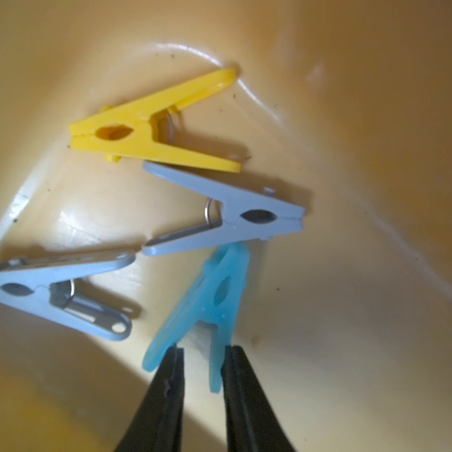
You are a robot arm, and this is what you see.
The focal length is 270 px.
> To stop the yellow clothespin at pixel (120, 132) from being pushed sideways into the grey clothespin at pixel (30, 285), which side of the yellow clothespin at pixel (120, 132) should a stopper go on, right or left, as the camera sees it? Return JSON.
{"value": "left"}
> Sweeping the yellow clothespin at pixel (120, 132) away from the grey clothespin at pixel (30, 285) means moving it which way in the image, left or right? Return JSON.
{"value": "right"}
